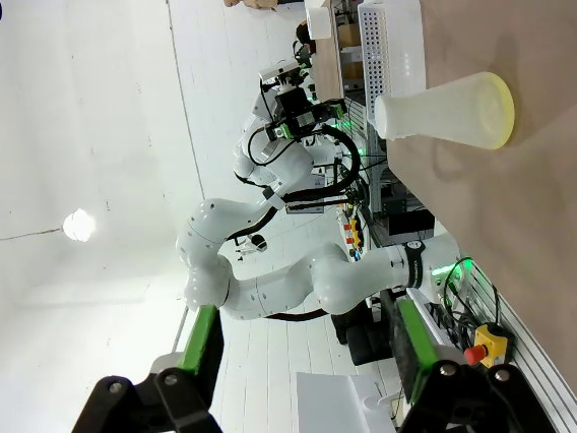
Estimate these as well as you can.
Point <98, 40> lies at roughly 3.44 m from the camera.
Point <38, 29> lies at roughly 3.21 m from the camera.
Point <535, 335> lies at roughly 0.38 m from the camera.
Point <255, 2> lies at roughly 3.60 m from the camera.
Point <149, 306> lies at roughly 3.29 m from the camera.
Point <241, 51> lies at roughly 3.81 m from the camera.
In camera coordinates, point <155, 291> has a depth of 3.52 m.
The actual distance between point <241, 51> and point <255, 2> is close to 0.59 m.
